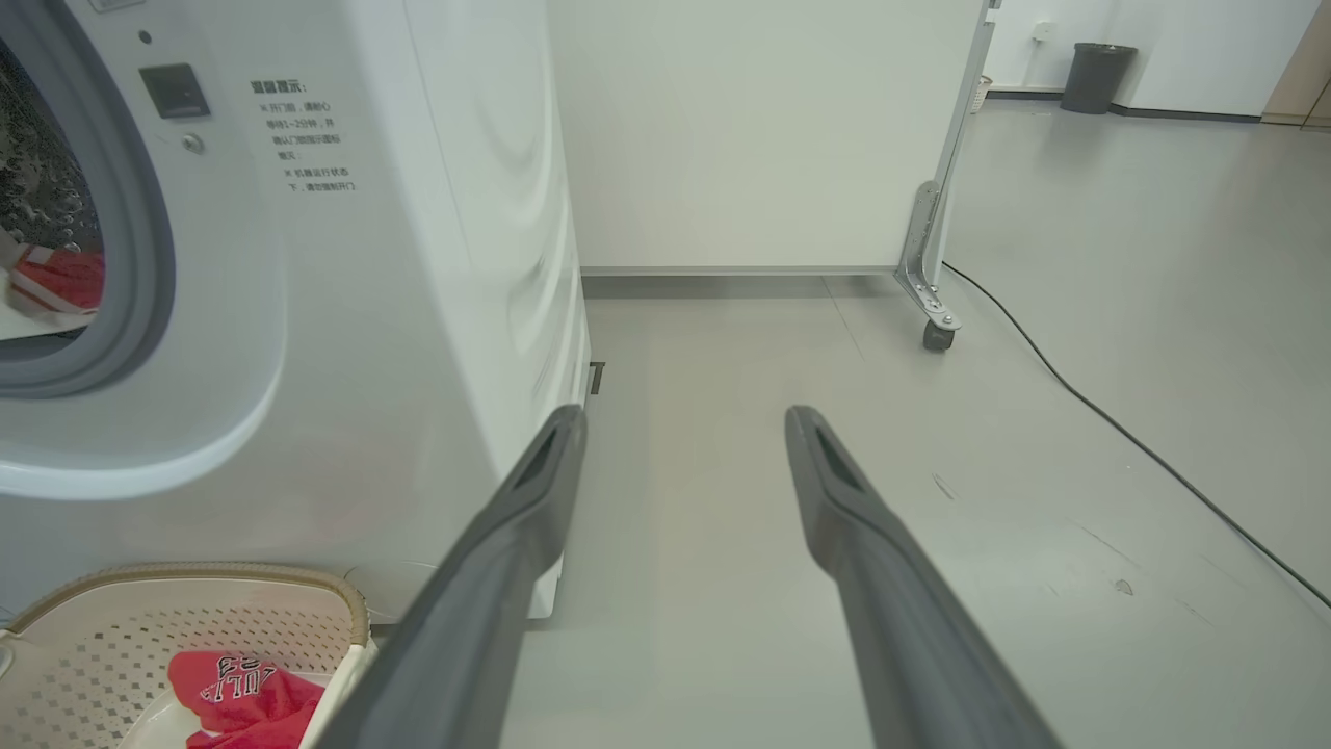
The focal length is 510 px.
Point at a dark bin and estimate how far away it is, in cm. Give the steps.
Position in the image: (1097, 73)
Endpoints: (1069, 71), (1120, 84)
Apparent span = √((1120 − 1069)² + (84 − 71)²) = 53 px
Actual span ≈ 26.9 cm
Depth = focal length × actual span ÷ apparent span = 510 × 26.9 ÷ 53 = 258.8 cm
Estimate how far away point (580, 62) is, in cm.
69.5
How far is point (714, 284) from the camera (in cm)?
105.0
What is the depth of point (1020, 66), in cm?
277.9
